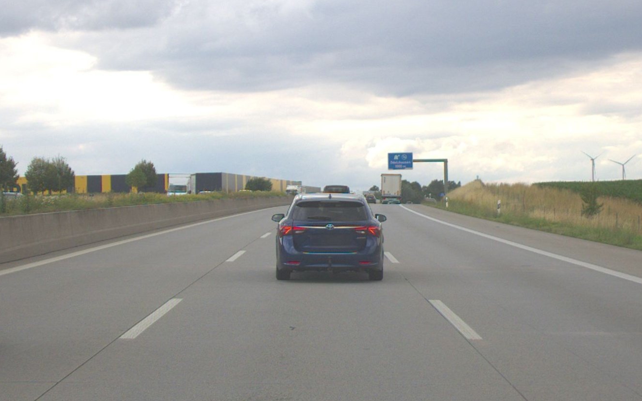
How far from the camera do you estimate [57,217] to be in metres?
38.6

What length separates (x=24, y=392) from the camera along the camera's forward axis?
12.2 meters

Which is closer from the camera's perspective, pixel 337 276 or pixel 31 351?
pixel 31 351

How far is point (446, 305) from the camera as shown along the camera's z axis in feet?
71.3

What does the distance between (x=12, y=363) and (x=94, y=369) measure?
812 mm

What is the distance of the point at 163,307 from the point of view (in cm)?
2096

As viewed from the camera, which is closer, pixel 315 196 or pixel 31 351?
pixel 31 351

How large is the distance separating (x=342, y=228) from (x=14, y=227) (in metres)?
10.8

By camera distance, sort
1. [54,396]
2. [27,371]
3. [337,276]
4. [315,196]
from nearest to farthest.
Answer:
1. [54,396]
2. [27,371]
3. [315,196]
4. [337,276]

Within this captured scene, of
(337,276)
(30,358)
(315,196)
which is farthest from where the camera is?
(337,276)

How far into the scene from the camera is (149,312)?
2007 centimetres

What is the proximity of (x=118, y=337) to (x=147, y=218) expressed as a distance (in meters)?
39.1

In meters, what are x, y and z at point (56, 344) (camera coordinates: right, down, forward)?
(-2.53, 1.37, 15.92)

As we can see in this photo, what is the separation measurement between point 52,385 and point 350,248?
12.5 m

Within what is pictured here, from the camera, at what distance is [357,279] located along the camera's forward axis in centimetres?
2763

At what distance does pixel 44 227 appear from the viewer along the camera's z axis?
3677cm

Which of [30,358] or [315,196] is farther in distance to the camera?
[315,196]

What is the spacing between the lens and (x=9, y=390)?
40.8 feet

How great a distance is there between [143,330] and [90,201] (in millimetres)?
28534

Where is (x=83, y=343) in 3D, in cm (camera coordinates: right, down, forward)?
(-230, 138, 1617)

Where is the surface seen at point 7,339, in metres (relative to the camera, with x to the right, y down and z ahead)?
(-3.10, 1.36, 16.46)

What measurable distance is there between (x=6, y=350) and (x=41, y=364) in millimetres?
1397

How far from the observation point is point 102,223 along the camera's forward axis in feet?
148
